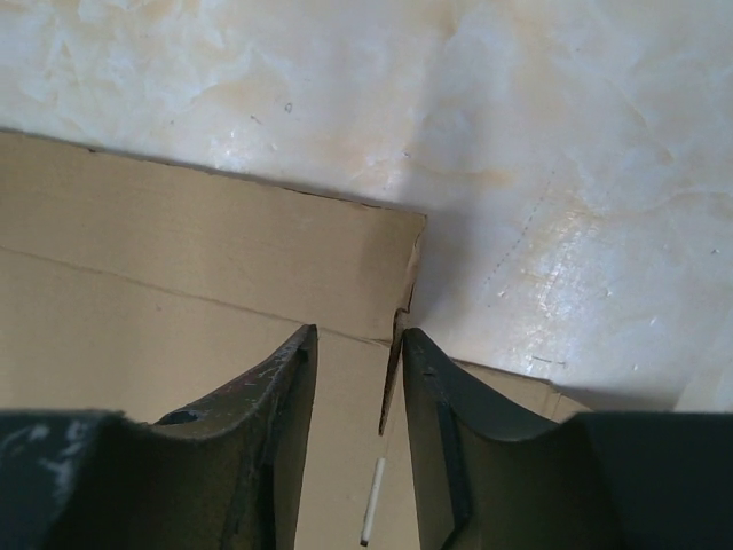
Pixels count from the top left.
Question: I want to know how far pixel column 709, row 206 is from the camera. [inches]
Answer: Roughly 6.0 inches.

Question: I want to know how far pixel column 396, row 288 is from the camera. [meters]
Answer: Roughly 0.186 meters.

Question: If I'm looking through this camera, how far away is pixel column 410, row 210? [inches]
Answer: Roughly 6.9 inches.

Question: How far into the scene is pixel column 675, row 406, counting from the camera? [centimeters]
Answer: Roughly 17.6 centimeters.

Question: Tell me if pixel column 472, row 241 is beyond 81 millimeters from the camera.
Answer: Yes.

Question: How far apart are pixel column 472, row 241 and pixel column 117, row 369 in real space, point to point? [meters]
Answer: Roughly 0.195 meters.

